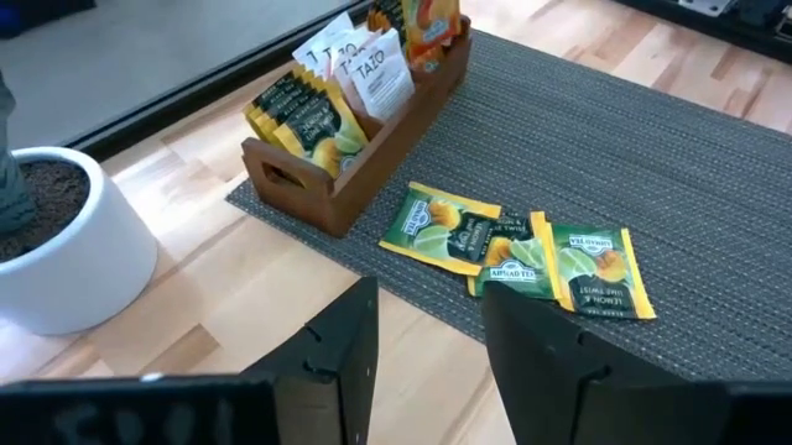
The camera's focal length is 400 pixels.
Input: On which side should I place a label so it stays clear of the mango sachet @ (598, 283), left or right?
Output: left
Input: Is the white plant pot @ (76, 279) more or less of a hazard to an arm working on the left side of the view than to one on the right?
Output: more
